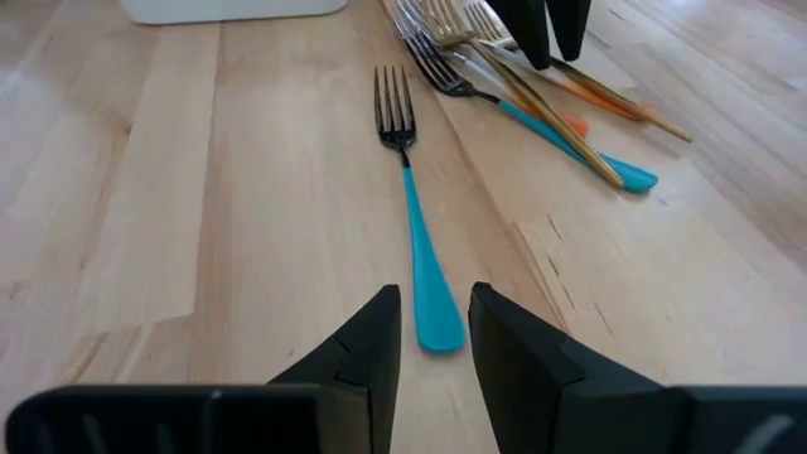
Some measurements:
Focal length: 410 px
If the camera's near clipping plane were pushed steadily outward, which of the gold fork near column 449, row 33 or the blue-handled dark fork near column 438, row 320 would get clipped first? the blue-handled dark fork
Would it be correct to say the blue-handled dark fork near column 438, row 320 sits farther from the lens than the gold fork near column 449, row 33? no
